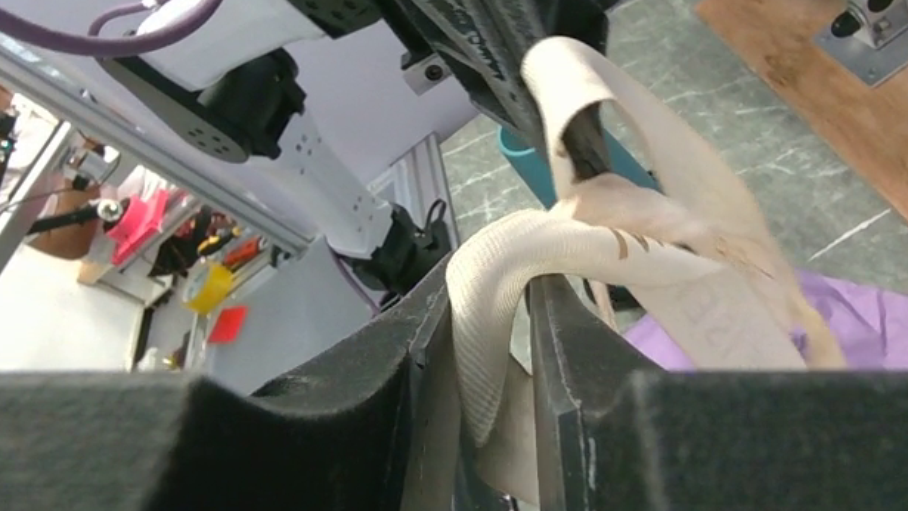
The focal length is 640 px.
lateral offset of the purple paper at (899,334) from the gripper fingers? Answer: right 0.262 meters
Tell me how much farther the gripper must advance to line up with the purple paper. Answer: 0.120 meters
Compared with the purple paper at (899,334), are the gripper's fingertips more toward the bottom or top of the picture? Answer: top
